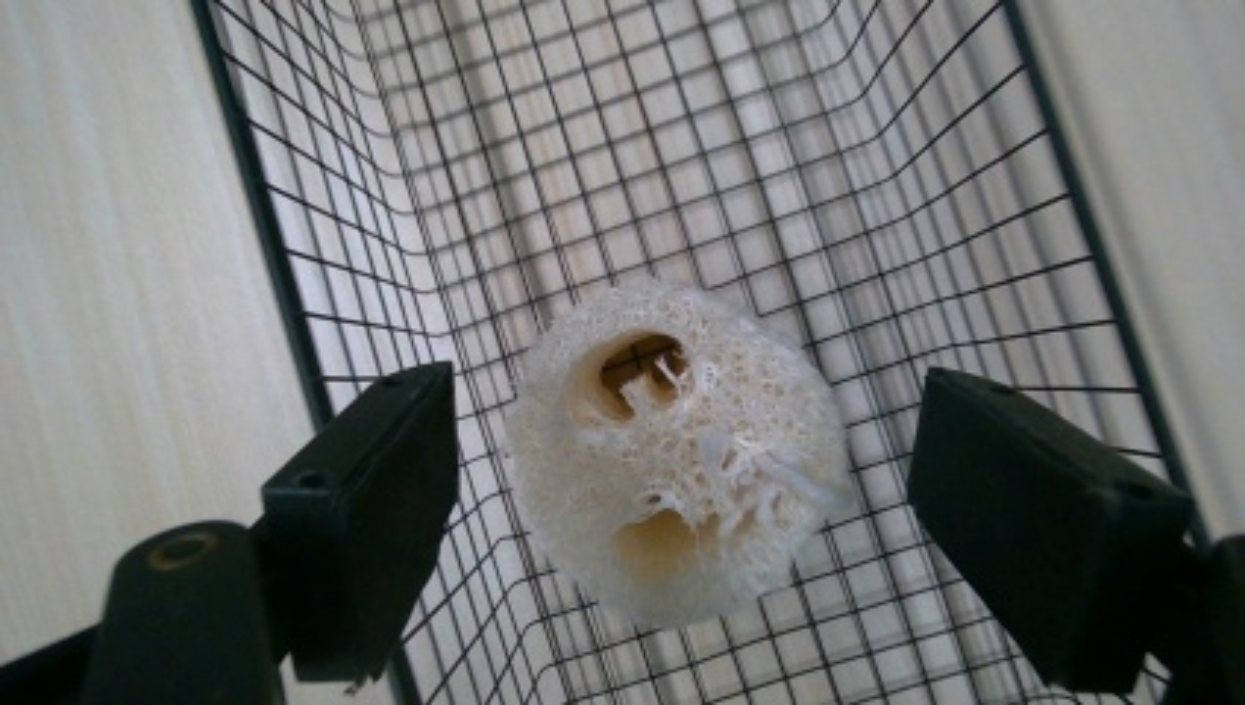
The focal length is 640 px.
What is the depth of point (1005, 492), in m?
0.078
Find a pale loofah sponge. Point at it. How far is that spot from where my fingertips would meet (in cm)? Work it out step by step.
Where the fingertips would meet: pixel (671, 389), depth ~ 11.2 cm
Pale loofah sponge: pixel (676, 430), depth ~ 11.2 cm
Ahead = object depth - fingertip depth = 11.2 - 11.2 = 0.0 cm
Right of the fingertips ~ 0.1 cm
Down from the fingertips ~ 0.7 cm
Total distance = sqrt(ahead**2 + right**2 + down**2) = sqrt(0.0**2 + 0.1**2 + 0.7**2) = 0.7 cm
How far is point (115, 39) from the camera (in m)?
0.209
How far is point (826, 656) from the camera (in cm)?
18.8
